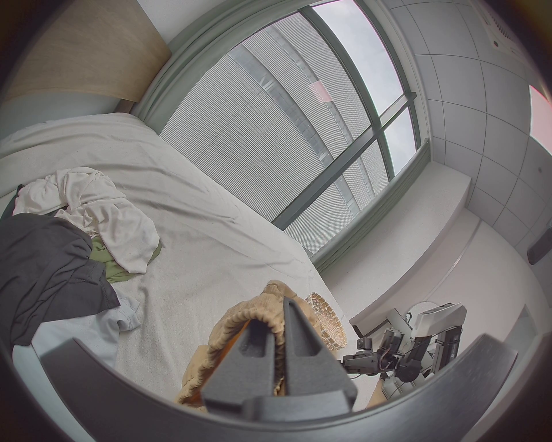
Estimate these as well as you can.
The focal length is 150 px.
Is distance camera to the spot at (379, 297) smaller than 1000 mm?
Options: Yes | No
Answer: No
Is distance camera to the spot at (197, 133) smaller than 700 mm?
Options: No | Yes
Answer: No
Is distance camera to the spot at (192, 196) smaller than 1000 mm?
Options: Yes | No
Answer: Yes
Is distance camera to the spot at (277, 180) smaller than 800 mm?
Options: Yes | No
Answer: No
Is distance camera to the spot at (270, 85) smaller than 1600 mm?
Options: Yes | No
Answer: Yes
Is distance camera to the spot at (308, 280) smaller than 500 mm?
Options: Yes | No
Answer: No
If I'm looking through this camera, how far away is the spot at (181, 265)?
Options: 174 mm | 336 mm
Answer: 336 mm
